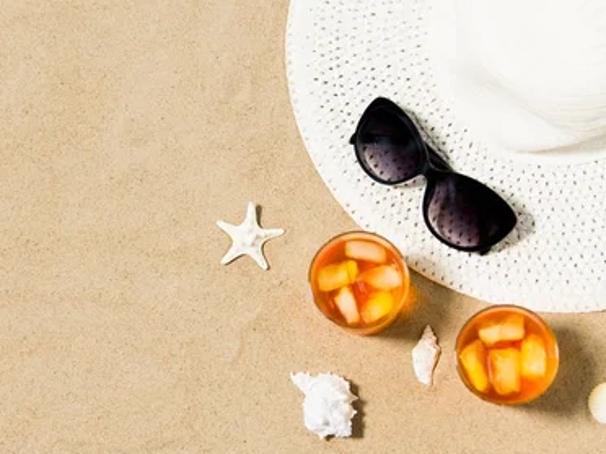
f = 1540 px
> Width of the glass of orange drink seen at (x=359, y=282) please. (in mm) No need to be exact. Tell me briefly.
Roughly 79 mm.
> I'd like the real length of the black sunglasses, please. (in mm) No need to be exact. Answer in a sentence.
It's about 140 mm long.
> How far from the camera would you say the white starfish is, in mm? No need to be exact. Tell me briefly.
About 1249 mm from the camera.
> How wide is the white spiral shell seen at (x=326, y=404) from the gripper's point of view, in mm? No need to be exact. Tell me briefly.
roughly 41 mm
